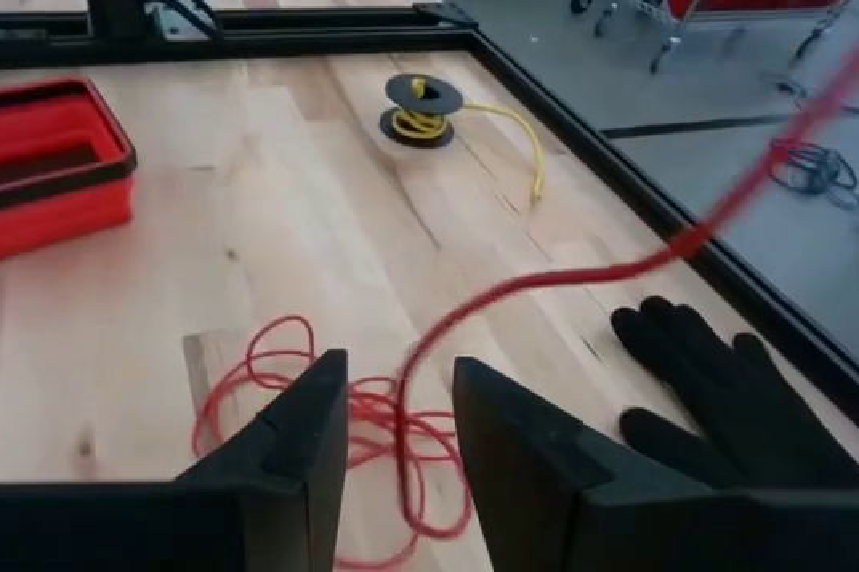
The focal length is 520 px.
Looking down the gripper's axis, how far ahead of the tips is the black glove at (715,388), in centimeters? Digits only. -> 15.3
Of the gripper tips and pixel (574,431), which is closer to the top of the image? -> The gripper tips.
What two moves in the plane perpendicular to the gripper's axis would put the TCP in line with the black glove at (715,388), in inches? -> 7.5 right; 3.9 down
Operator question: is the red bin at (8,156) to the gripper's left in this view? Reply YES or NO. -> YES.
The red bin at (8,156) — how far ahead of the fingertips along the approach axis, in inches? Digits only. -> 10.6
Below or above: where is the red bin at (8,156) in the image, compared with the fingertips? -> Above.
